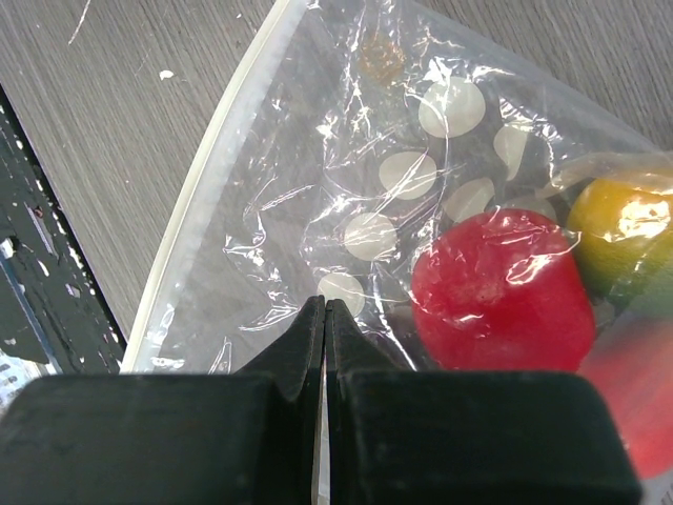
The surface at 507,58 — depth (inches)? 8.2
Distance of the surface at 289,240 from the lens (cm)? 23.7
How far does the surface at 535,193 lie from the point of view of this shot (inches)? 7.7
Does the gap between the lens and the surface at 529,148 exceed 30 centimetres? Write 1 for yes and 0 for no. 0
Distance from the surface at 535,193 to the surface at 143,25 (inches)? 9.6
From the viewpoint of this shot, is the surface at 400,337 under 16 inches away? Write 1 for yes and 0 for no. 1
